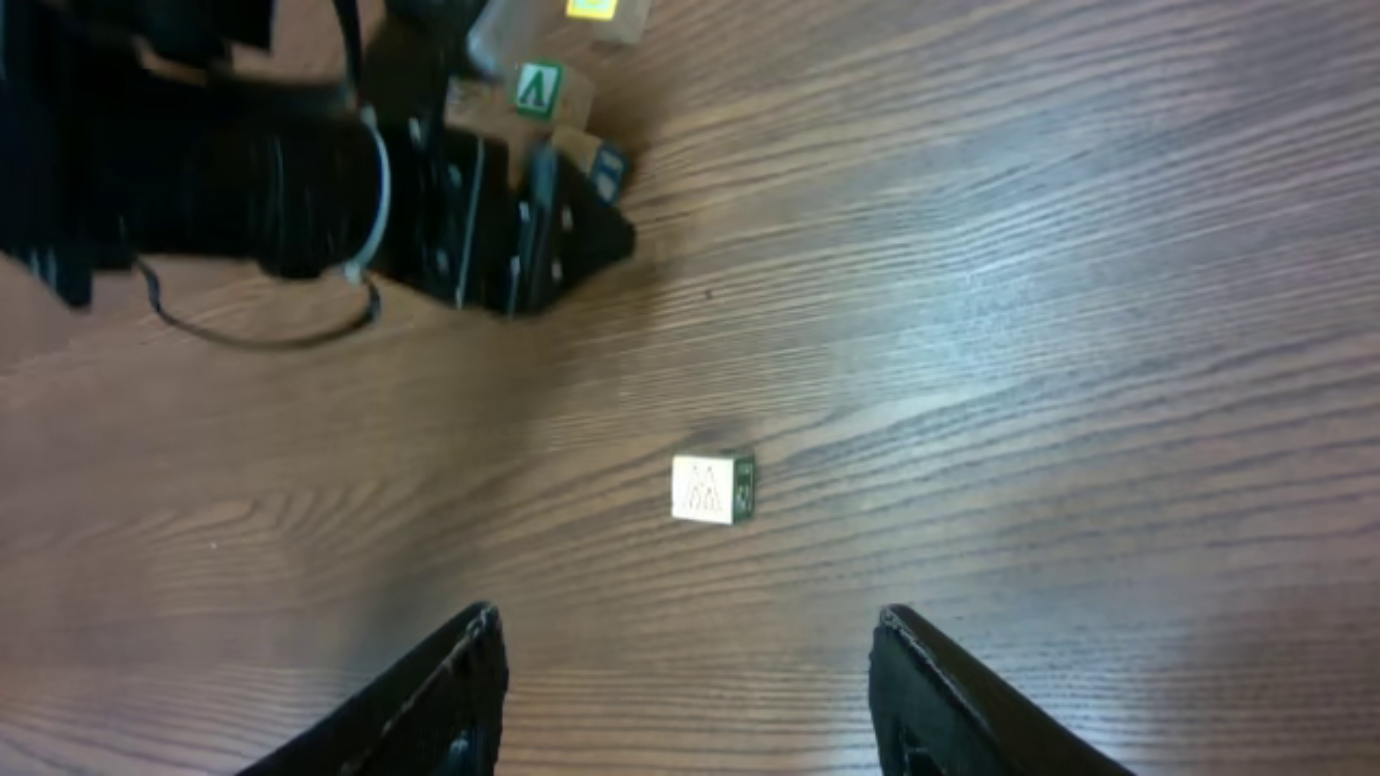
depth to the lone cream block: 0.323 meters
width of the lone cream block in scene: 0.041 meters
